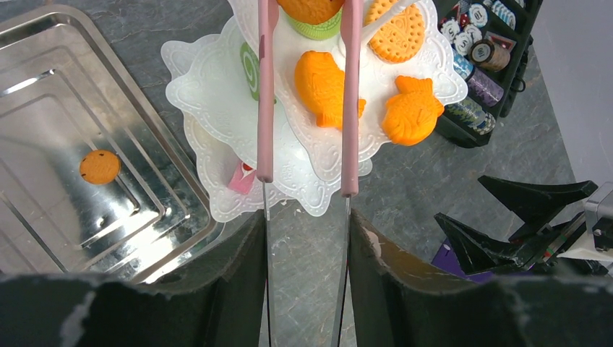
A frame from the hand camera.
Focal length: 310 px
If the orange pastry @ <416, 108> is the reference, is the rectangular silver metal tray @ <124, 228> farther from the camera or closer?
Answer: farther
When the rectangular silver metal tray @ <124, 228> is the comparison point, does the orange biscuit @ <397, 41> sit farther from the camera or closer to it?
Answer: closer
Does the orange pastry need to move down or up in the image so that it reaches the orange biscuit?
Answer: up
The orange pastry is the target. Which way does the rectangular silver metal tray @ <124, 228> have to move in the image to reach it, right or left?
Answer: right
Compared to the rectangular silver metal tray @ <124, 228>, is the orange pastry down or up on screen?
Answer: up
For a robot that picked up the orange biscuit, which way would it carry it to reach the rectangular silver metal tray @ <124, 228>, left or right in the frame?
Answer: left
